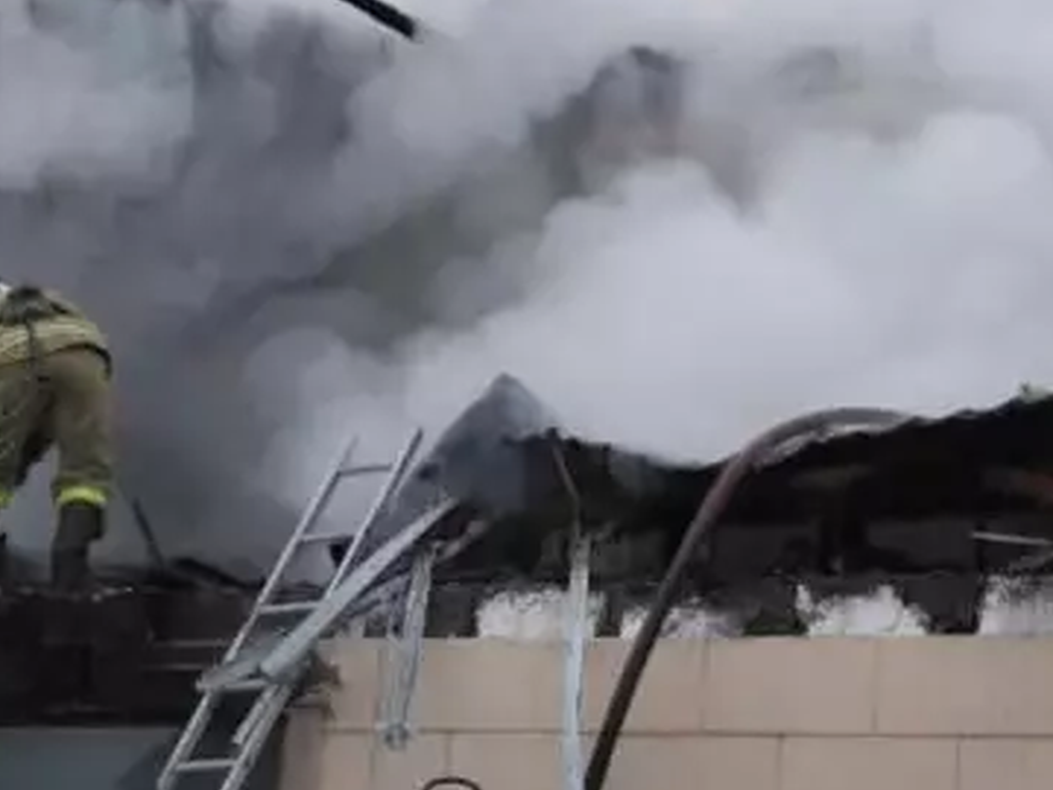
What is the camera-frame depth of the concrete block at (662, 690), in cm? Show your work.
Edges: (670, 636), (670, 732)
Physical size across the view ≈ 22.6 cm
Size in pixels = 732 - 636 = 96 px
Focal length ≈ 2640 px
Distance from the camera = focal length * physical size / size in pixels = 2640 * 22.6 / 96 = 621.5 cm
